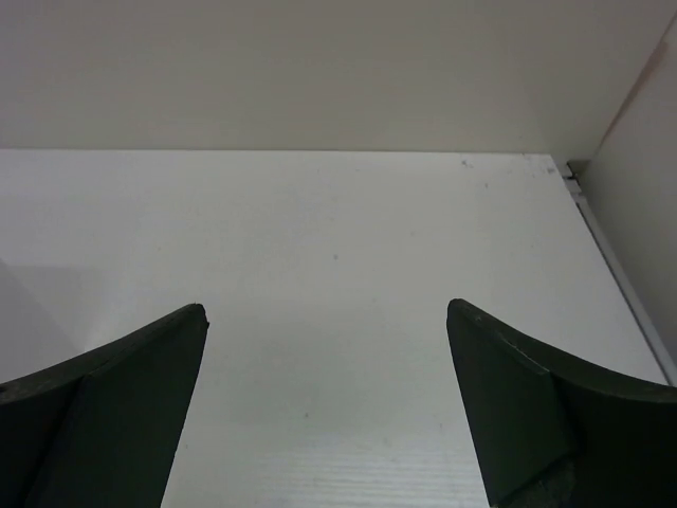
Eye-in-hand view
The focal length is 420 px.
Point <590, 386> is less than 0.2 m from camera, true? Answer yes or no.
yes
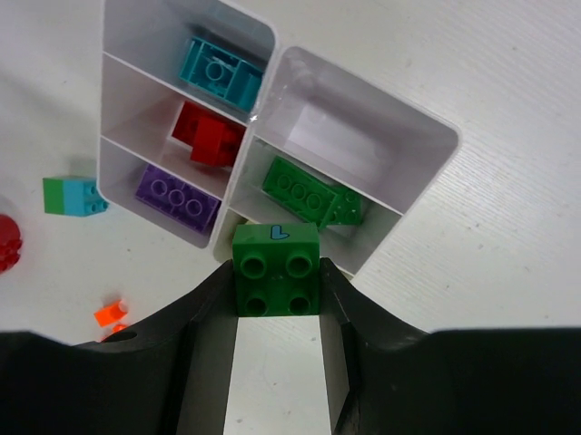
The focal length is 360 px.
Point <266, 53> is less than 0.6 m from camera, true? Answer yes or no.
yes
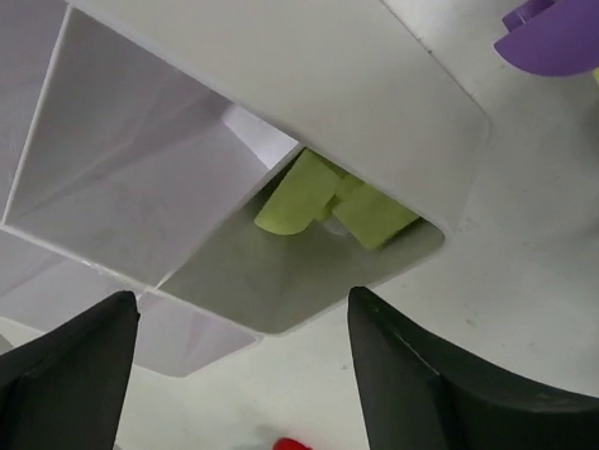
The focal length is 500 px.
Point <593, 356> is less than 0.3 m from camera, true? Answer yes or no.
yes
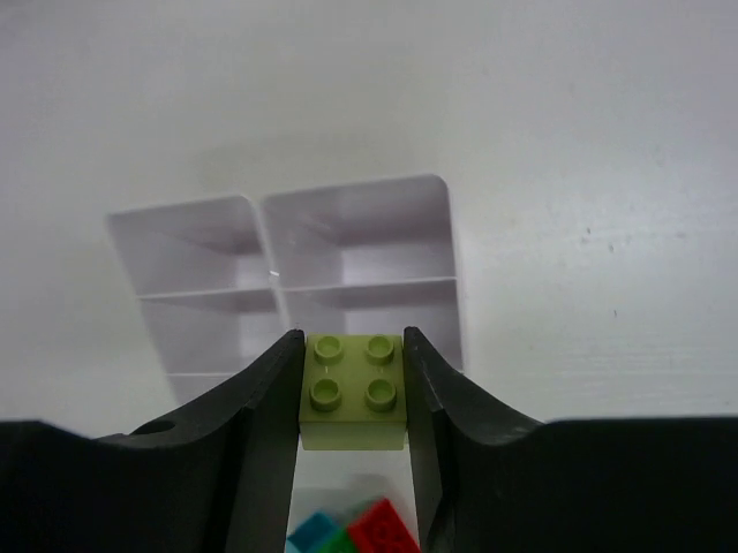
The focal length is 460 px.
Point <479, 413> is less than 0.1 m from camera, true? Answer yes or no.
yes
